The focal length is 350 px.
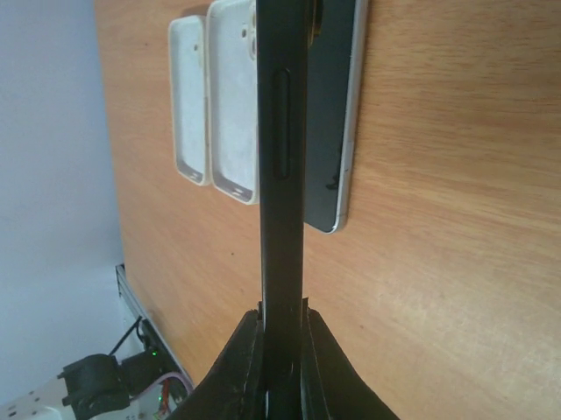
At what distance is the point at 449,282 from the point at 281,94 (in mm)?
144

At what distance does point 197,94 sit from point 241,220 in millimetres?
129

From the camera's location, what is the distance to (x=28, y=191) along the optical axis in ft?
2.209

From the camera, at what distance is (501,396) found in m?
0.152

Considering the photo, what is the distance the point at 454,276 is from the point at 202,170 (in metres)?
0.253

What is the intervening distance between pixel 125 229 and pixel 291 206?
0.700m

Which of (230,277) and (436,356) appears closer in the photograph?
(436,356)

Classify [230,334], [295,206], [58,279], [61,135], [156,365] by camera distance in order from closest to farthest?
[295,206] → [230,334] → [156,365] → [61,135] → [58,279]

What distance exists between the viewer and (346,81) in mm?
179

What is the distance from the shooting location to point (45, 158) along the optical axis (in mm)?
674

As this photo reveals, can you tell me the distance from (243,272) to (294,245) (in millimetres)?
271

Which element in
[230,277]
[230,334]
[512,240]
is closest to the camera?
[512,240]

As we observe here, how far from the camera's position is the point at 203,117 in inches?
12.37

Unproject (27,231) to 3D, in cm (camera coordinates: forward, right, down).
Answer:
(69.4, -51.0, 4.9)

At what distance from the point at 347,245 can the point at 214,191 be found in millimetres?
175

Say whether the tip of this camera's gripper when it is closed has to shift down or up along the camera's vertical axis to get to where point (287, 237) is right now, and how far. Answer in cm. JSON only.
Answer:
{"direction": "up", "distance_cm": 2.8}

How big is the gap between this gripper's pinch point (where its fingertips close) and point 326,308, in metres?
0.150

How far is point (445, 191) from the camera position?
0.156 meters

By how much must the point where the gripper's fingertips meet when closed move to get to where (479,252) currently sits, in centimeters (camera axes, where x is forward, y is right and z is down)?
(5.3, 8.7, -1.4)

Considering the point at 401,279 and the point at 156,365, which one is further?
the point at 156,365

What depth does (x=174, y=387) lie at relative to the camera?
1.863ft

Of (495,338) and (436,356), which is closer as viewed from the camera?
(495,338)

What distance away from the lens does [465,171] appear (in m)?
0.147

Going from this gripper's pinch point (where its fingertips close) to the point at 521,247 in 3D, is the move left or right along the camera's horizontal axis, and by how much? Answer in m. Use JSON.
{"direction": "right", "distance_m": 0.096}

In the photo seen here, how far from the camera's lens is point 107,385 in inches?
20.51

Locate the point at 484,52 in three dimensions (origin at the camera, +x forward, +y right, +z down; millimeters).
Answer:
(133, 81, -61)

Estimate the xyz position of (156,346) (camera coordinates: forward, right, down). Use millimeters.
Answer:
(617, -219, 250)
